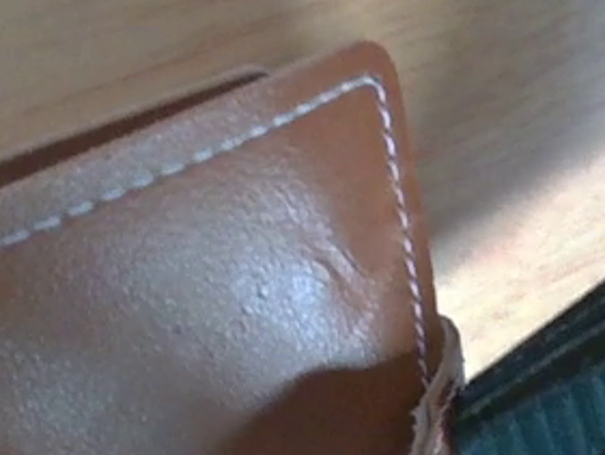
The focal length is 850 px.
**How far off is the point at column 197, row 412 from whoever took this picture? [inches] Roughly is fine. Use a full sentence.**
The camera sees the point at column 197, row 412 at a depth of 3 in.

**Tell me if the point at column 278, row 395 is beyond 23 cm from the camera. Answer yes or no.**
No.

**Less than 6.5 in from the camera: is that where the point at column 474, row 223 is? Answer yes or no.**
Yes.

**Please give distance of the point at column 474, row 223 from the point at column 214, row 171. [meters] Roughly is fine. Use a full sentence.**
Going straight from the point at column 474, row 223 to the point at column 214, row 171 covers 0.06 m.

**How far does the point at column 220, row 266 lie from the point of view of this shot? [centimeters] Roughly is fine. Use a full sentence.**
The camera is separated from the point at column 220, row 266 by 8 cm.

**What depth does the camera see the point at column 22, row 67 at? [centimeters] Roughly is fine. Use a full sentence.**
The point at column 22, row 67 appears at a camera distance of 8 cm.

